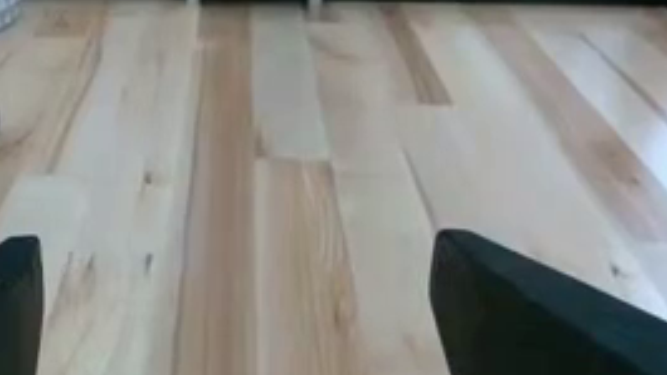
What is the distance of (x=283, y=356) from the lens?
333 millimetres

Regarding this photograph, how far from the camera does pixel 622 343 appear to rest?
0.080 m

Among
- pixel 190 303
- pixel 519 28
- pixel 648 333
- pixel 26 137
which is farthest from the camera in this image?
pixel 519 28

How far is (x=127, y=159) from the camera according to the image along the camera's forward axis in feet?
1.492

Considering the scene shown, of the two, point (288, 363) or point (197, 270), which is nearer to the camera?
point (288, 363)

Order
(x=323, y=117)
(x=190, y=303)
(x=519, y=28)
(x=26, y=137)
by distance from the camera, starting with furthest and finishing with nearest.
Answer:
(x=519, y=28)
(x=323, y=117)
(x=26, y=137)
(x=190, y=303)

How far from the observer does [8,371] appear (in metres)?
0.085

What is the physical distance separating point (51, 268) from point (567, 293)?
313 mm

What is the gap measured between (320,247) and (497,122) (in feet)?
0.618

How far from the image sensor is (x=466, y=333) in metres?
0.103

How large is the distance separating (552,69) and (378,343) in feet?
1.135

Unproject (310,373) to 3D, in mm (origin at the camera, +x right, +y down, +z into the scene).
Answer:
(-10, 72, 327)

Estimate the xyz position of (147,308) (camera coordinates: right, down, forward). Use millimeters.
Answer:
(-81, 52, 348)

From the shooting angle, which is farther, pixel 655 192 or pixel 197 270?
pixel 655 192

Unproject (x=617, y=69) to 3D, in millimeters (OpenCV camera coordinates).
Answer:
(200, -87, 638)

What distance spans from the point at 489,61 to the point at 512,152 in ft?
0.469

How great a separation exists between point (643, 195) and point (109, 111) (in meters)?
0.309

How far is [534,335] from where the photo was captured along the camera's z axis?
8.9cm

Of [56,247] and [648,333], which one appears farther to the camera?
[56,247]

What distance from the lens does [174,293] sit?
14.14 inches

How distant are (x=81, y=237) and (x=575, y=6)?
1.736ft

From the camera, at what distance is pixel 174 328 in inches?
13.37

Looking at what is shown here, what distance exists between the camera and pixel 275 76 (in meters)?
0.576
